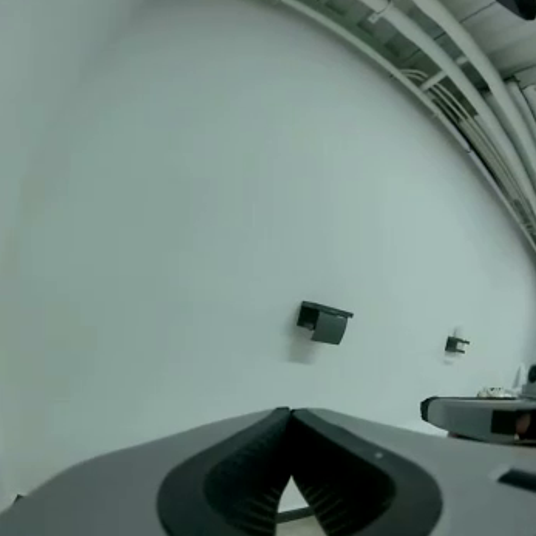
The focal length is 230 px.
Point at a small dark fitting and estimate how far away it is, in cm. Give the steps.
Position in the image: (323, 320)
Edges: (297, 316), (344, 330)
Apparent size = √((344 − 297)² + (330 − 316)²) = 49 px
Physical size ≈ 18.6 cm
Depth = focal length × physical size / apparent size = 230 × 18.6 / 49 = 87.3 cm
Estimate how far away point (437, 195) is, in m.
1.274
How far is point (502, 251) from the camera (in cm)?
182.7
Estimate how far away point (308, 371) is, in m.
0.922
